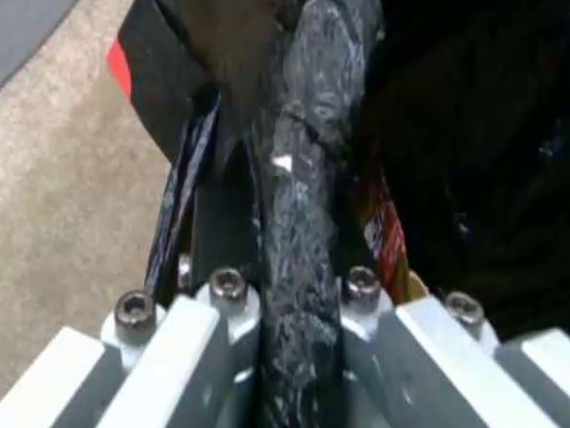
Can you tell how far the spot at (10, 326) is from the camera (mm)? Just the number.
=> 378
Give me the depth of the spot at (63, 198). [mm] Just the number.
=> 433
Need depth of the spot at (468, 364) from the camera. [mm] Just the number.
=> 81
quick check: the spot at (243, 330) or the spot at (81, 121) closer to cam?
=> spot at (243, 330)
